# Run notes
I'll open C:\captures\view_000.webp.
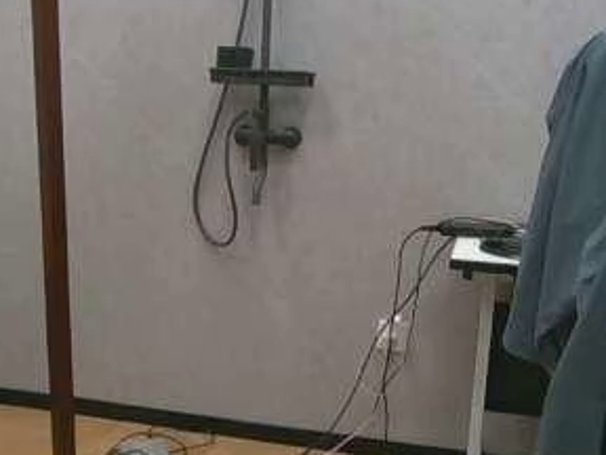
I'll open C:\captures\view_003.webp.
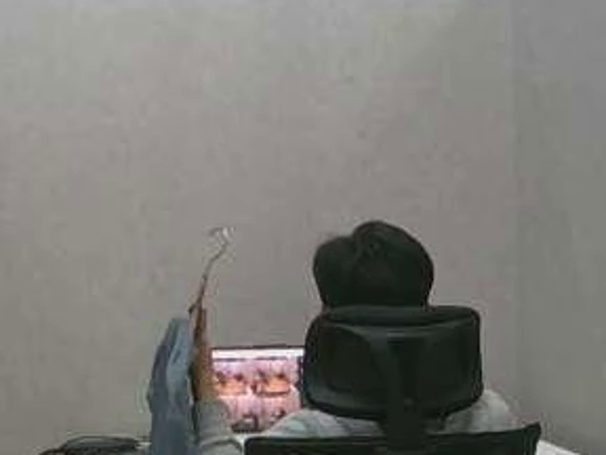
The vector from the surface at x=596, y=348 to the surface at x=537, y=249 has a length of 1.4 ft.
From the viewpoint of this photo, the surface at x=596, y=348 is 6.6 ft away.
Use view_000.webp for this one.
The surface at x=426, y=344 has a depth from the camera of 7.9 ft.
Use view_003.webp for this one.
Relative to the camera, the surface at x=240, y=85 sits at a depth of 8.0 ft.
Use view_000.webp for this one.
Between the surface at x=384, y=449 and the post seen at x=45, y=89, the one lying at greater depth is the surface at x=384, y=449.
